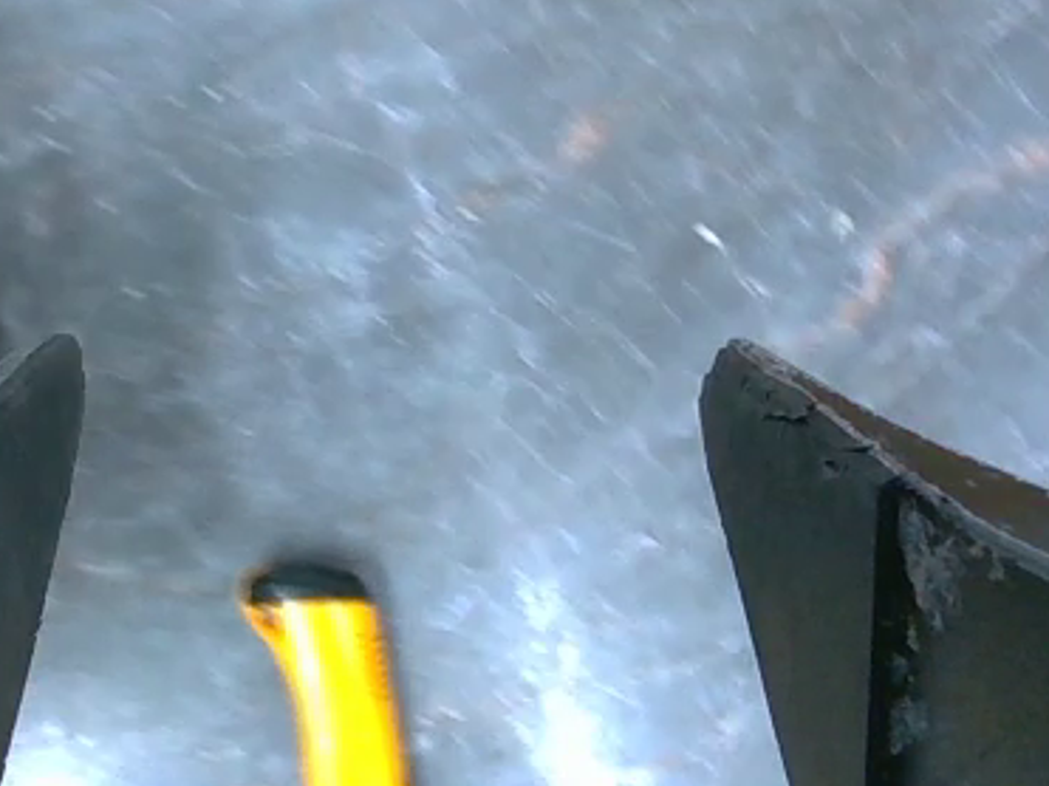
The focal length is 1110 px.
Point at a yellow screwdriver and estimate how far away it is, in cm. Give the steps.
Position in the image: (312, 614)
Opposite edges: (300, 753), (397, 723)
Size in pixels = √((397 - 300)² + (753 - 723)²) = 102 px
Actual size ≈ 3.1 cm
Depth = focal length × actual size / size in pixels = 1110 × 3.1 / 102 = 33.7 cm
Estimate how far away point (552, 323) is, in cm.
38.4
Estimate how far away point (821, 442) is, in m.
0.110
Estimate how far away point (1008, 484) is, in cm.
9.6
